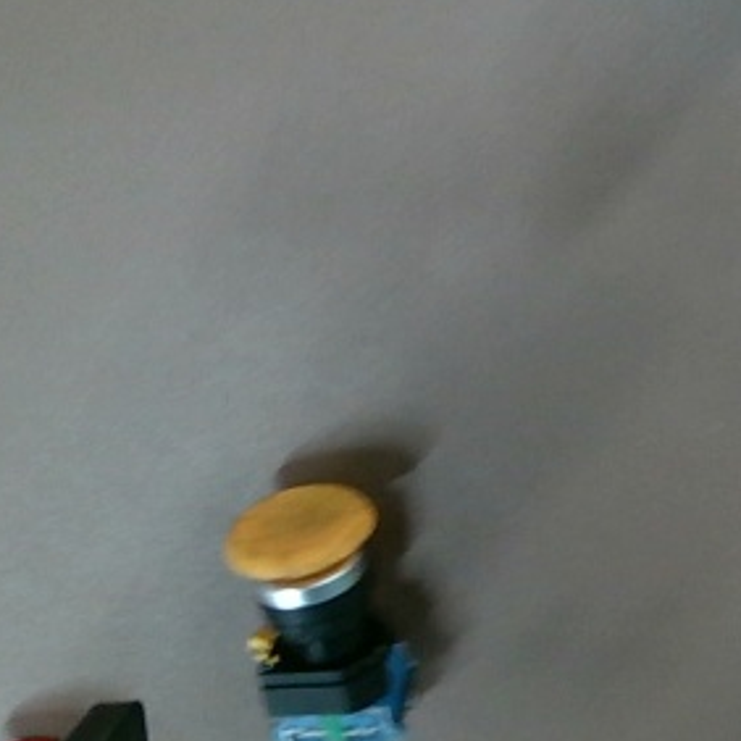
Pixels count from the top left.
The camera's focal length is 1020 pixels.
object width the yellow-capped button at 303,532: 1.5 in.
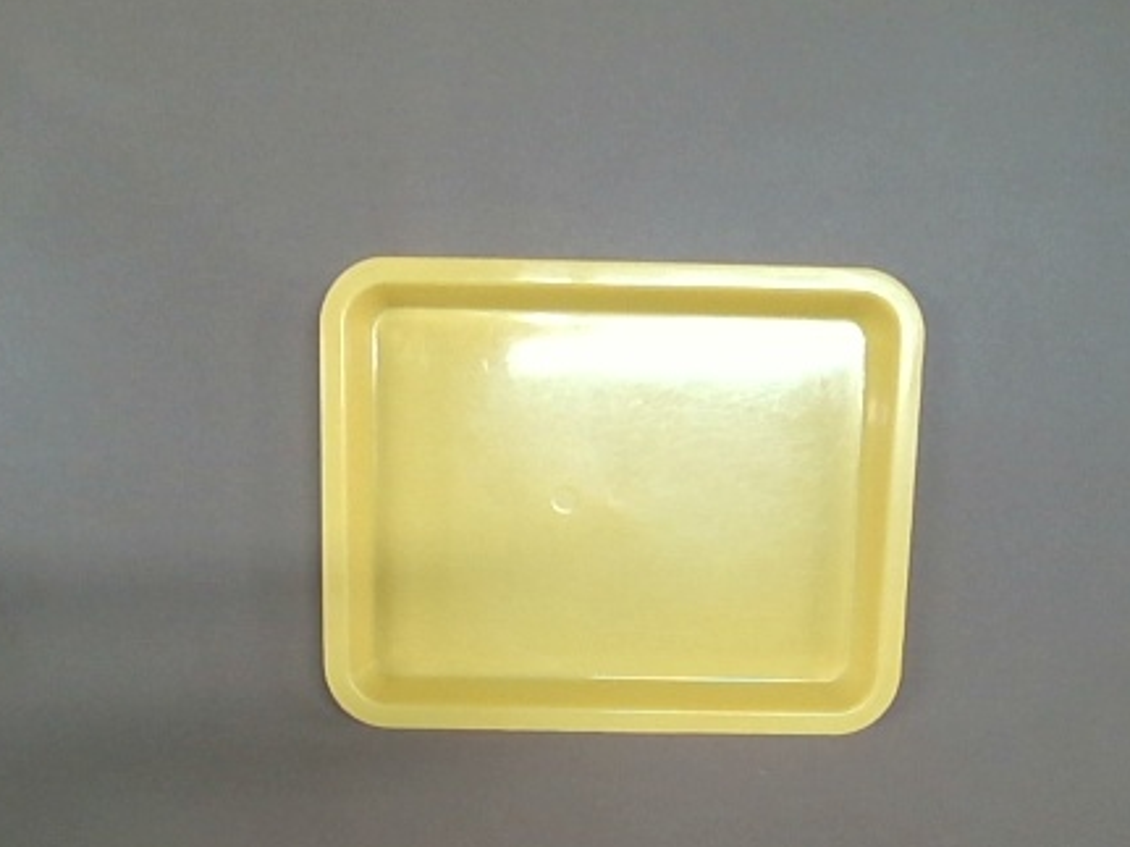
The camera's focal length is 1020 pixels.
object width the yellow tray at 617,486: 13.1 in.
